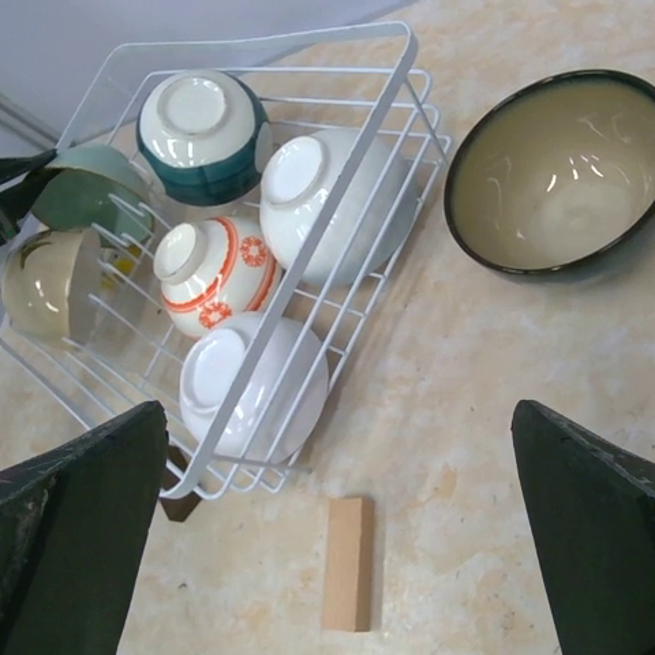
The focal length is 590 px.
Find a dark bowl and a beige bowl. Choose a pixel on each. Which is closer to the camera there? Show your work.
Dark bowl: pixel (565, 164), depth ≈ 35.2 cm
Beige bowl: pixel (51, 276), depth ≈ 48.6 cm
Depths: 35.2 < 48.6
Answer: dark bowl
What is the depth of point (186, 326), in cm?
45.5
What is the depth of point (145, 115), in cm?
47.0
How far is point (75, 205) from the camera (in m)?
0.536
